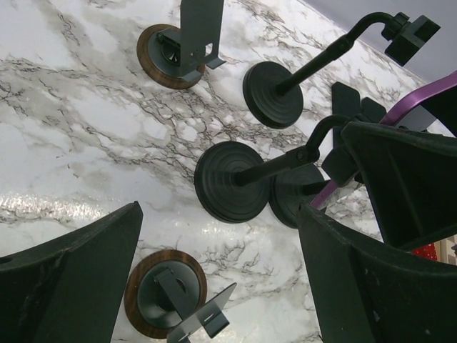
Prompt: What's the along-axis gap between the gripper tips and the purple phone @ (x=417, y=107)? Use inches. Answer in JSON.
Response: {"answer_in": 1.6}

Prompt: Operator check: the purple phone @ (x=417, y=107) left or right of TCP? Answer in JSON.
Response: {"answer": "right"}

